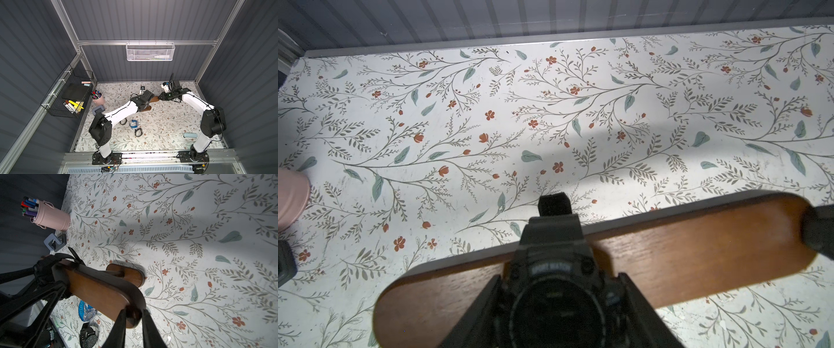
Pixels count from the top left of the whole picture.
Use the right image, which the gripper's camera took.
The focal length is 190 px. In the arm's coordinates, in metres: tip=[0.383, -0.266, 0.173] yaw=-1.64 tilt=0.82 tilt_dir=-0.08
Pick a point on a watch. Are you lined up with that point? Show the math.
Watch: at (554, 265)
Spot straight below the gripper: (555, 284)
Gap right in the picture ≈ -0.001 m
Gap up in the picture ≈ 0.010 m
Picture right, in the arm's axes = (cos(yaw), sin(yaw)) = (cos(-1.64), sin(-1.64)) = (-0.069, -0.998)
Picture up, in the arm's axes = (-sin(yaw), cos(yaw)) = (0.998, -0.069)
Move = gap right · picture right + gap up · picture up = -0.001 · (-0.069, -0.998) + 0.010 · (0.998, -0.069) = (0.010, 0.000) m
New position = tip + move = (0.383, -0.266) + (0.010, 0.000) = (0.393, -0.266) m
Length of the move = √(0.010² + 0.000²) = 0.010 m
Lined up (within 0.02 m)? 0.010 < 0.02, so yes
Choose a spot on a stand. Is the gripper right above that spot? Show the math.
Stand: at (699, 250)
Spot straight below the gripper: (555, 284)
Gap right in the picture ≈ 0.074 m
Gap up in the picture ≈ 0.014 m
Picture right, in the arm's axes = (cos(yaw), sin(yaw)) = (cos(-1.64), sin(-1.64)) = (-0.069, -0.998)
Picture up, in the arm's axes = (-sin(yaw), cos(yaw)) = (0.998, -0.069)
Move = gap right · picture right + gap up · picture up = 0.074 · (-0.069, -0.998) + 0.014 · (0.998, -0.069) = (0.009, -0.075) m
New position = tip + move = (0.383, -0.266) + (0.009, -0.075) = (0.392, -0.341) m
Length of the move = √(0.009² + (-0.075)²) = 0.076 m
Lined up (within 0.02 m)? 0.076 ≥ 0.02, so no
